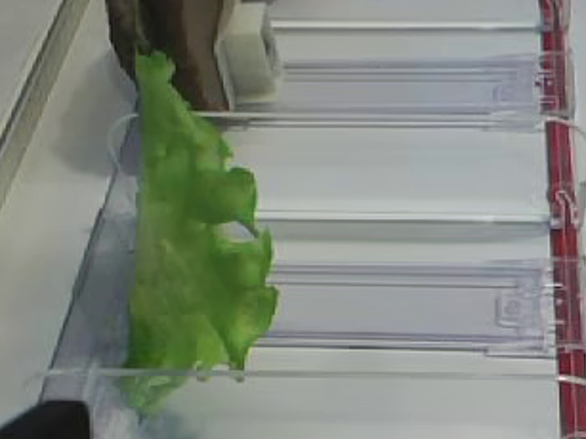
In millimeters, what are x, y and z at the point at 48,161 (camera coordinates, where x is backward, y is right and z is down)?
(-417, -103, -24)

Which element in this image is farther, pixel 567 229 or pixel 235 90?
pixel 235 90

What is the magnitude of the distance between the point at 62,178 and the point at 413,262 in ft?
0.509

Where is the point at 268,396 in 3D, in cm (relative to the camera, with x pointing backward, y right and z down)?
(-32.7, -0.9, 6.2)

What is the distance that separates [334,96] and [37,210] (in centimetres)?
13.4

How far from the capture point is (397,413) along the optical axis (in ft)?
1.035

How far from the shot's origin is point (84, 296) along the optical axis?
36.7 cm

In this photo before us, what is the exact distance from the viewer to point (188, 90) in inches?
14.97

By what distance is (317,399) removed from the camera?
0.323 metres

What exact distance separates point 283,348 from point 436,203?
8.8 cm

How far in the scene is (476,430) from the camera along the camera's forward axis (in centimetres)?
30.7

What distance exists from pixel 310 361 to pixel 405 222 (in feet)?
0.236

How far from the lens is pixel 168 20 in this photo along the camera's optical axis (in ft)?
1.151

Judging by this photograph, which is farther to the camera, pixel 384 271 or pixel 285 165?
pixel 285 165

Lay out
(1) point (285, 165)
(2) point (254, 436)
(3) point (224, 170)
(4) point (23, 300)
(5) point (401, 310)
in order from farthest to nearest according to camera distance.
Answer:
(1) point (285, 165)
(4) point (23, 300)
(5) point (401, 310)
(2) point (254, 436)
(3) point (224, 170)

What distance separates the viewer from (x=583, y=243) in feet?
1.148

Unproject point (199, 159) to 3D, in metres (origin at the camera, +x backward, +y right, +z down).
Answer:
(-0.266, -0.026, -0.017)

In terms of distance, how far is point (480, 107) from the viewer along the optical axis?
1.326ft

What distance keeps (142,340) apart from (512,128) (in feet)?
0.595

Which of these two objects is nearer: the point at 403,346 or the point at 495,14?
the point at 403,346

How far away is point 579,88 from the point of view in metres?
0.404

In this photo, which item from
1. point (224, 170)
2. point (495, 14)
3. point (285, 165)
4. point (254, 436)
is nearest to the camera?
point (224, 170)

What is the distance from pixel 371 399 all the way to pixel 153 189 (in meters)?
0.103
